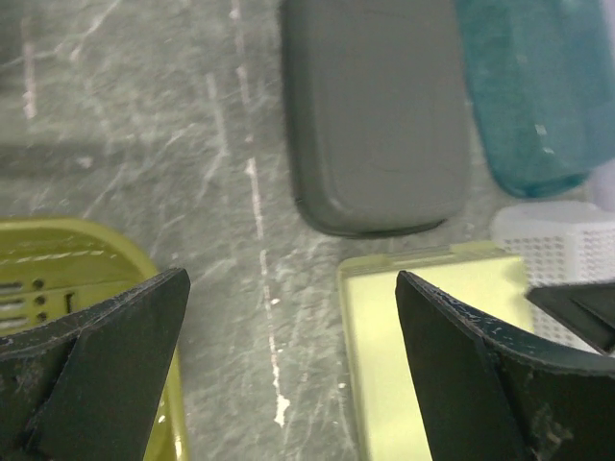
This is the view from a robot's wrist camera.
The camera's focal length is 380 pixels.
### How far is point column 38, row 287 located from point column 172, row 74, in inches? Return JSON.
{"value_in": 10.6}

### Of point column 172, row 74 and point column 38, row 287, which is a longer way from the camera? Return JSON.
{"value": "point column 172, row 74"}

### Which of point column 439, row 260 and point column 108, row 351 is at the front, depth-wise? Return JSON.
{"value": "point column 108, row 351"}

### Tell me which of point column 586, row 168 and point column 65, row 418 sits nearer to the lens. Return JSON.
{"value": "point column 65, row 418"}

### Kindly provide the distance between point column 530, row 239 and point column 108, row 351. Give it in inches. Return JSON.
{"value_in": 23.0}

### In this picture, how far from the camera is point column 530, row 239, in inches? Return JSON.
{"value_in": 21.3}

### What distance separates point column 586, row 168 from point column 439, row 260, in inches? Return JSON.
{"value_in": 12.8}

